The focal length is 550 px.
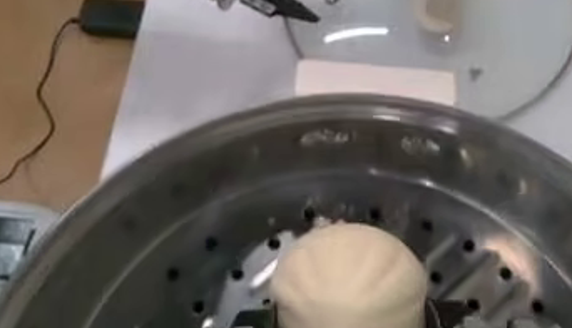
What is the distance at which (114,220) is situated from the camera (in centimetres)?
24.4

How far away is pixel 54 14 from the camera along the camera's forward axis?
152.0 cm

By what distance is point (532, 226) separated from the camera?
0.248m

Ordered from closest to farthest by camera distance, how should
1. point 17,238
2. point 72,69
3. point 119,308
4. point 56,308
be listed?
point 56,308
point 119,308
point 17,238
point 72,69

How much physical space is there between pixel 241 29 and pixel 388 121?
314 mm

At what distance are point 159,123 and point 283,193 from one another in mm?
238

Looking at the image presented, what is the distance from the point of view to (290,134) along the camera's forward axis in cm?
25.6

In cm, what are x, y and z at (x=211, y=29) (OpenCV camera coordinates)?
(-6.9, -12.6, 53.1)

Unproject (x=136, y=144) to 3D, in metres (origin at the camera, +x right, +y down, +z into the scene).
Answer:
(-0.129, -0.016, 0.490)

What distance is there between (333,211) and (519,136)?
0.102 m

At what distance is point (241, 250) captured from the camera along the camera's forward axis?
29.1cm

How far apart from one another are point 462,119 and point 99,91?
1305 mm

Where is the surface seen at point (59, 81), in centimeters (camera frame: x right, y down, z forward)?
(-56.8, -20.7, 143.7)

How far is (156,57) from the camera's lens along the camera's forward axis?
52.3 centimetres

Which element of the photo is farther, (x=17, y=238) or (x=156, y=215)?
(x=17, y=238)

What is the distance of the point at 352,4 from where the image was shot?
0.503 m

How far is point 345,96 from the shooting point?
0.817ft

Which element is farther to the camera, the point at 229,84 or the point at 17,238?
the point at 17,238

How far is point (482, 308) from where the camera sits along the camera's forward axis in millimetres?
265

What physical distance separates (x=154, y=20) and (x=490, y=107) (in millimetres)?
320

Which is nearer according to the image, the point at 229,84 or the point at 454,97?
the point at 454,97

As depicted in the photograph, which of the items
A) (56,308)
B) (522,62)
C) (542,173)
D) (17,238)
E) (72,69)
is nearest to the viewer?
(542,173)

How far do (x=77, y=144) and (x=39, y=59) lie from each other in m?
0.277
